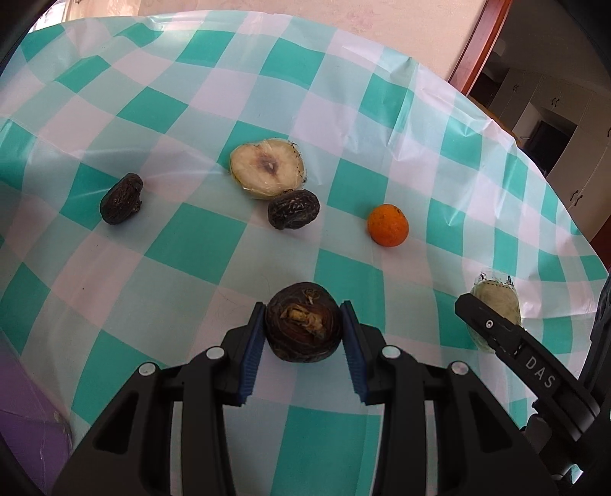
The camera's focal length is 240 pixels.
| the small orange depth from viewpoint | 19cm. |
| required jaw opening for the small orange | 4cm. |
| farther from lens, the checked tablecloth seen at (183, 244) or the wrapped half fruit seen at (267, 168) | The wrapped half fruit. |
